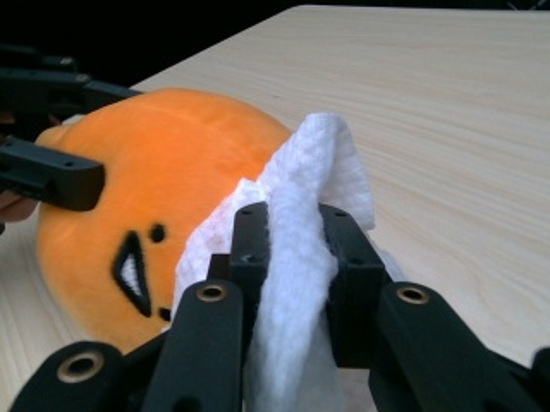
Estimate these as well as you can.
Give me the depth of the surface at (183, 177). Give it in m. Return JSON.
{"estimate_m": 0.119}

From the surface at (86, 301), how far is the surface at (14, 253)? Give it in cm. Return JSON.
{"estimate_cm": 18.9}

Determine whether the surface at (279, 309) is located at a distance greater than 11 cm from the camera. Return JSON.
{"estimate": false}

